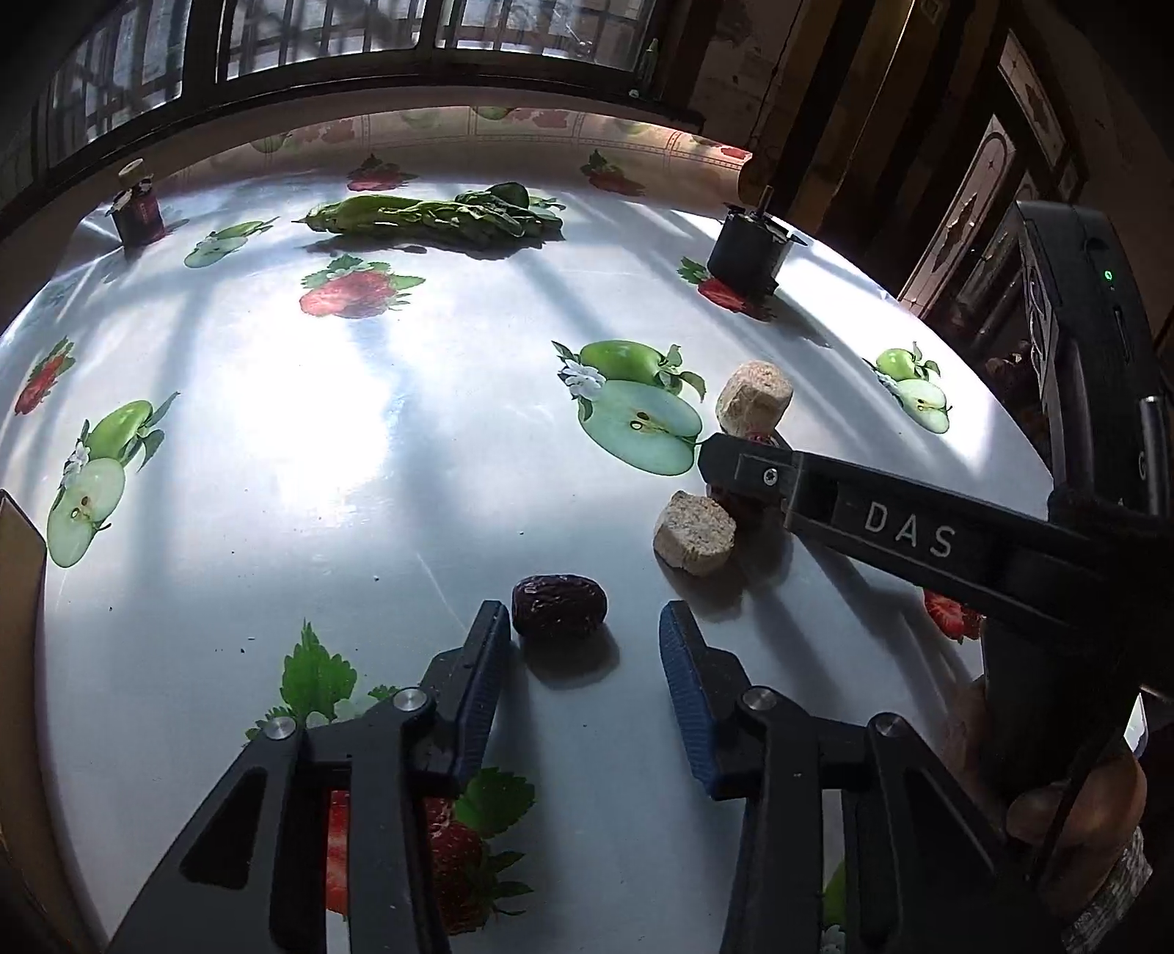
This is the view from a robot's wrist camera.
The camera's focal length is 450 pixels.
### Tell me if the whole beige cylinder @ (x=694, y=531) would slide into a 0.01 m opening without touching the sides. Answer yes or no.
no

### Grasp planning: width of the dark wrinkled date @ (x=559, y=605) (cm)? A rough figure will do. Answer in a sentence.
The breadth of the dark wrinkled date @ (x=559, y=605) is about 2 cm.

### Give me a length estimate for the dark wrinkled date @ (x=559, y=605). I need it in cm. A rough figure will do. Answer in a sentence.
Measured along its longest side, the dark wrinkled date @ (x=559, y=605) is about 3 cm.

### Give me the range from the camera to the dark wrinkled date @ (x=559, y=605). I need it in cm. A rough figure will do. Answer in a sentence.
Measured from the camera, the dark wrinkled date @ (x=559, y=605) is 12 cm away.

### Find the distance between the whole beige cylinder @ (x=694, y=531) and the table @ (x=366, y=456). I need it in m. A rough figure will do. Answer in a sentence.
Measured point to point, the whole beige cylinder @ (x=694, y=531) and the table @ (x=366, y=456) are 0.12 m apart.

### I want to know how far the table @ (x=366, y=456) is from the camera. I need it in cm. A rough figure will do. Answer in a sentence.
Along the camera's viewing axis, the table @ (x=366, y=456) is 15 cm out.

